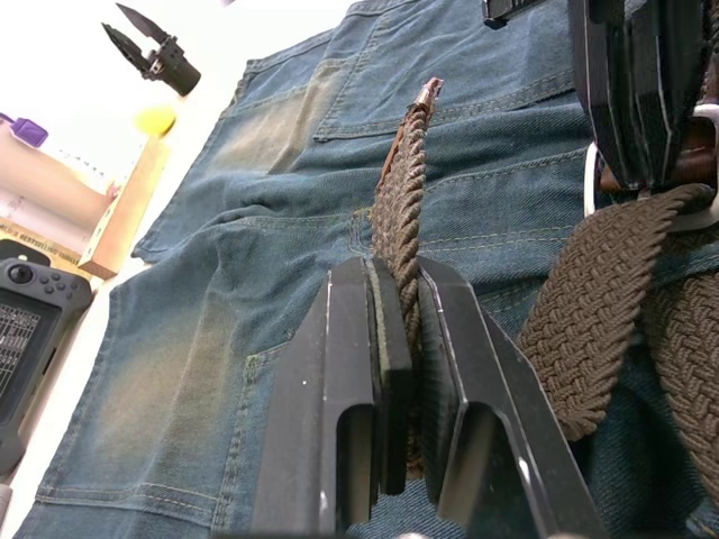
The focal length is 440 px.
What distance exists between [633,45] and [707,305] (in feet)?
0.264

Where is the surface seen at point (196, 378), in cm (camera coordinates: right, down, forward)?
(-11.2, 7.8, 30.2)

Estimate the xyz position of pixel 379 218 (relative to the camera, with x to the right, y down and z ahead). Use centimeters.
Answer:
(0.5, -1.2, 10.5)

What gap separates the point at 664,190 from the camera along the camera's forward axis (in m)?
0.146

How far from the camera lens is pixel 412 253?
3.24 inches

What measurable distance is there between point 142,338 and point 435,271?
0.364 m

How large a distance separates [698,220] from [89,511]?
384 mm

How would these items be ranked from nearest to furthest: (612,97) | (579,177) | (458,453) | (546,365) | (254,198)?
(458,453), (546,365), (612,97), (579,177), (254,198)

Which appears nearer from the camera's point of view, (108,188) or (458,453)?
(458,453)

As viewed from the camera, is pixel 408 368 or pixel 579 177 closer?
pixel 408 368

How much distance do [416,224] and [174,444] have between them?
26.5cm

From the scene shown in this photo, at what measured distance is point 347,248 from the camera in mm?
268

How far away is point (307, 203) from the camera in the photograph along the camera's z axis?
31.3 cm

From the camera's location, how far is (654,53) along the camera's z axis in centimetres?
12.5

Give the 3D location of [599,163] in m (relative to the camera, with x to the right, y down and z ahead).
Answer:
(0.097, -0.041, 0.173)

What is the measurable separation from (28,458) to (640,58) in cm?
55.1

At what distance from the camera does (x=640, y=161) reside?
14.6 cm

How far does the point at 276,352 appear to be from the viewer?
0.269m

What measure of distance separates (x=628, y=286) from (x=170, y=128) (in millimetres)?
697

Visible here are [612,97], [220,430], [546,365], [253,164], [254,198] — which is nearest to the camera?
[546,365]

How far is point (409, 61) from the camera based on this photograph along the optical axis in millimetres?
347

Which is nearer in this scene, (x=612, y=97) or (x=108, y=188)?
(x=612, y=97)

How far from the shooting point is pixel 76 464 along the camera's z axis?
345 mm
